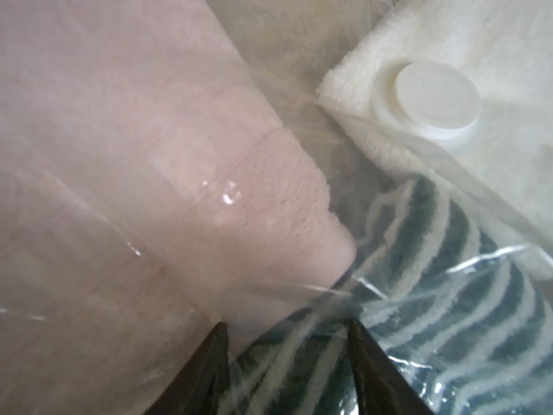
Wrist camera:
Before grasping the round cap at (438, 98), what lateral and vertical alignment move is needed? Use cm.
Answer:
6.7 centimetres right, 8.0 centimetres up.
How much further along its pointing direction must the tool tip go to reach the level of the round cap at (438, 98)? Use cm.
Answer:
5.3 centimetres.
